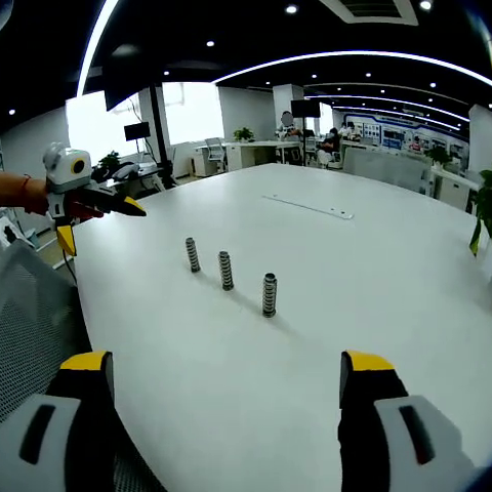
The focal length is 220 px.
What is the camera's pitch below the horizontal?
Approximately 30°
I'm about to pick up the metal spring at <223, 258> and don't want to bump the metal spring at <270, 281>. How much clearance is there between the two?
Approximately 6.3cm
